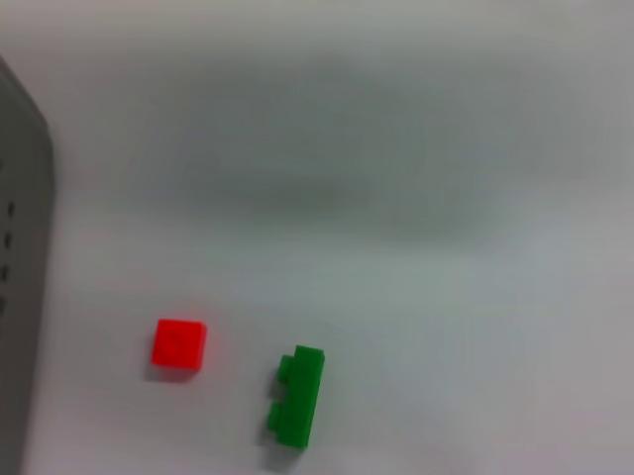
The small red block seen at [179, 340] measures 0.02 metres across.
Seen from the camera, the green block seen at [291, 415] lies at a depth of 0.20 metres.
